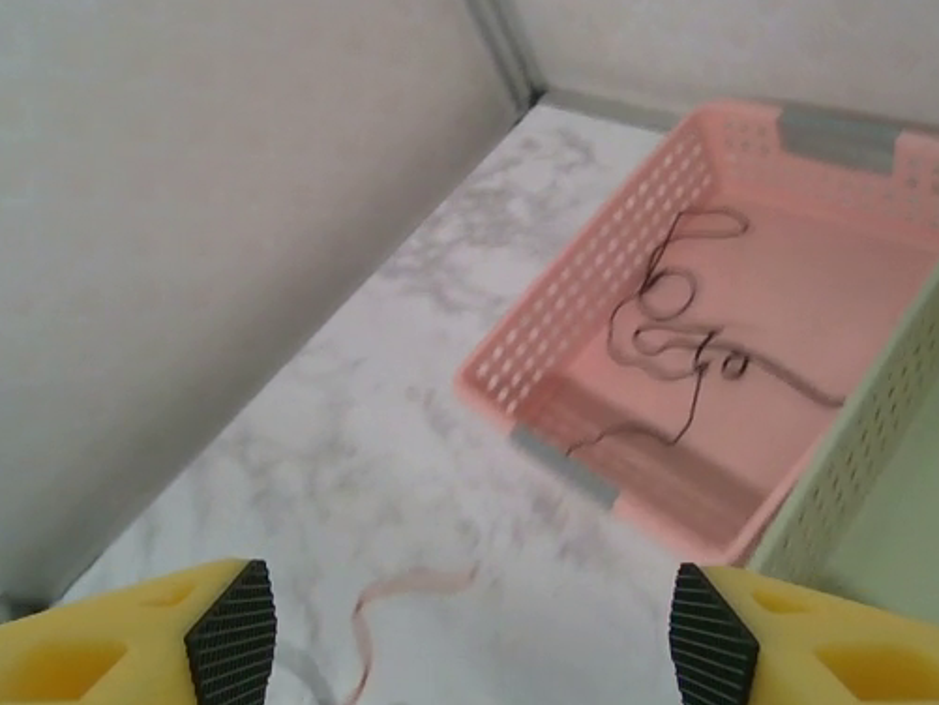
> to reach the green basket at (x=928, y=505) do the jaws go right? Write 1 for yes and 0 for no.
1
> how far ahead of the gripper tips is the green basket along its axis
Roughly is fine.
Approx. 24 centimeters
